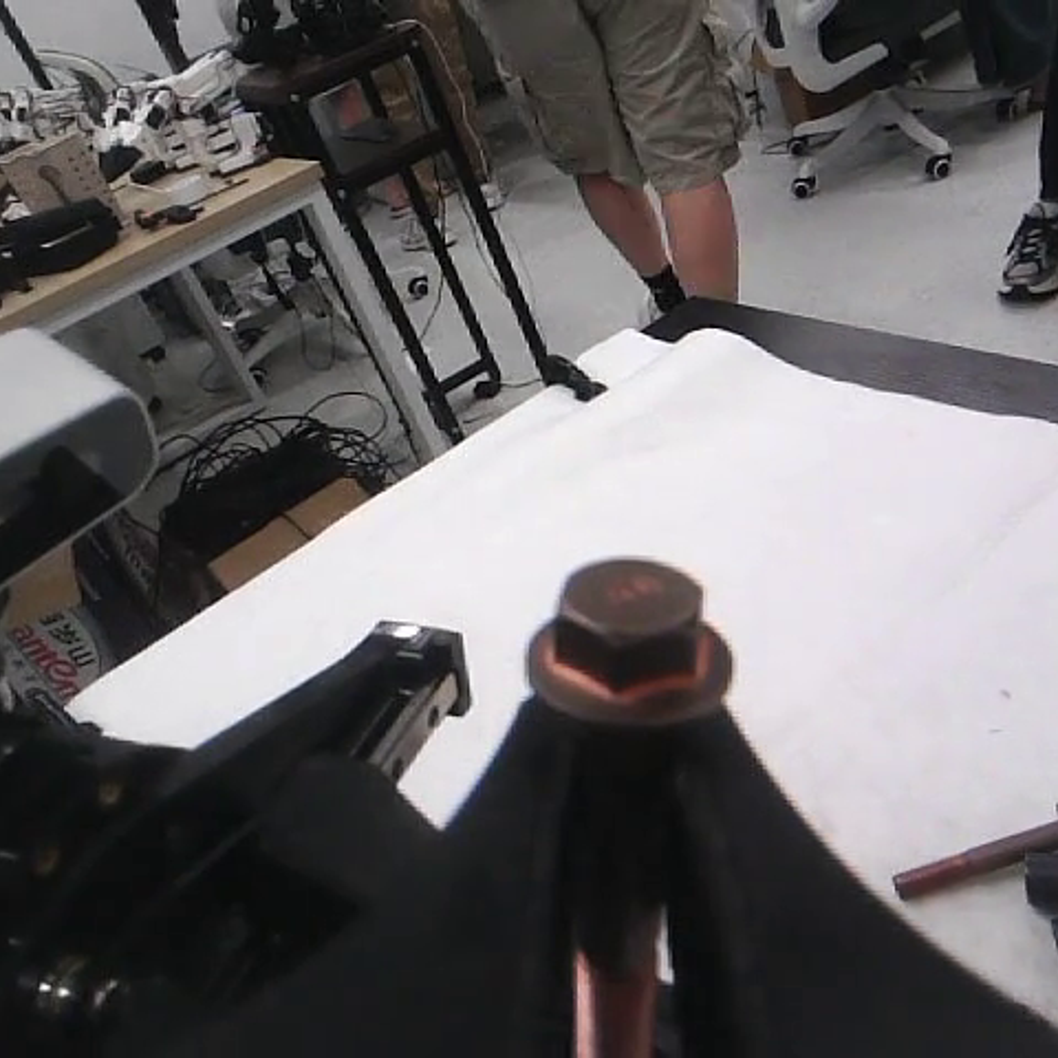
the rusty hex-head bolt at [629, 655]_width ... 1.9 cm.
